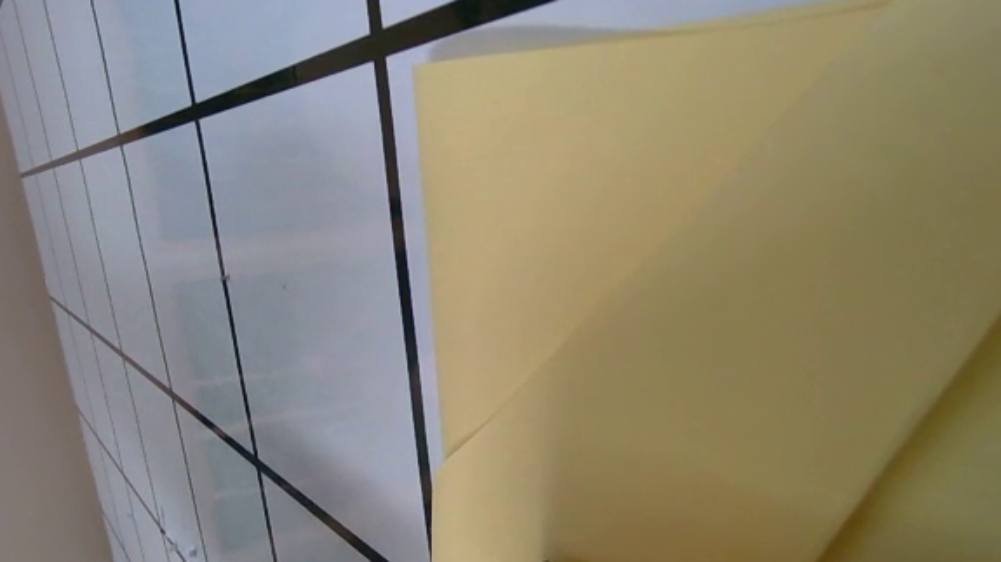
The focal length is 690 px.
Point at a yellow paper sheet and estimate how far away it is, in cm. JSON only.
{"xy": [705, 430], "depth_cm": 7.3}
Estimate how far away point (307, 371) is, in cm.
15.7
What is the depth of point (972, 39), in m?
0.047
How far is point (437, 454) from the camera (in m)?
0.119
